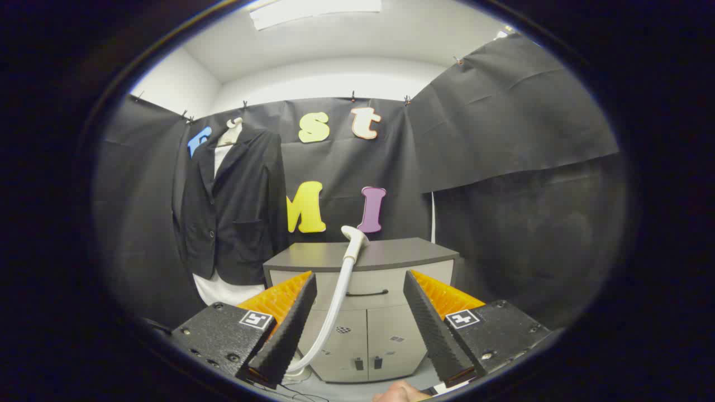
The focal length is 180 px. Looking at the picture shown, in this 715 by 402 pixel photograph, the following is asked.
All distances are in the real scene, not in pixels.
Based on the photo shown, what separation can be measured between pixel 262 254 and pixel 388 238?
0.80 metres

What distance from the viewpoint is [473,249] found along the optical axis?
0.72 metres

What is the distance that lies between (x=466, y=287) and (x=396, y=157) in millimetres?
994

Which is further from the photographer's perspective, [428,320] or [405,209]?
[405,209]

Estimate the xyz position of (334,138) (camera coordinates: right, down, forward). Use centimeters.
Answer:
(-17.8, -48.2, 107.7)

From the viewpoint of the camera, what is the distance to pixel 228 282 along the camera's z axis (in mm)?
427

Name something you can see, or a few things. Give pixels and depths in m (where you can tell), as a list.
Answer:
- steamer (354,239): 0.551 m
- white shirt (223,290)
- jacket (237,207): 0.481 m
- cabinet (391,254): 0.526 m

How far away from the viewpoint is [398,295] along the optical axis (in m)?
0.44

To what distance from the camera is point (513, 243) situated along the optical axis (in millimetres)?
495

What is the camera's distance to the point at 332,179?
102.8 centimetres

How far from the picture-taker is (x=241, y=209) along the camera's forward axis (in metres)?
0.48

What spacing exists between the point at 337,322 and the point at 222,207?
1.825 ft

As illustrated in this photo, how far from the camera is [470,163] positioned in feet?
2.19

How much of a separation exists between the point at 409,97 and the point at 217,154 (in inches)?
53.60

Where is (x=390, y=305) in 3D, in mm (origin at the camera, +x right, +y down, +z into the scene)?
(79, 333, 433)

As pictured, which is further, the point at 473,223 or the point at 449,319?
the point at 473,223

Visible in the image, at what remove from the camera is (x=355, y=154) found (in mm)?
1068

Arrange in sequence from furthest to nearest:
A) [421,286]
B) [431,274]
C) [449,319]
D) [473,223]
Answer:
[473,223] > [431,274] > [421,286] > [449,319]
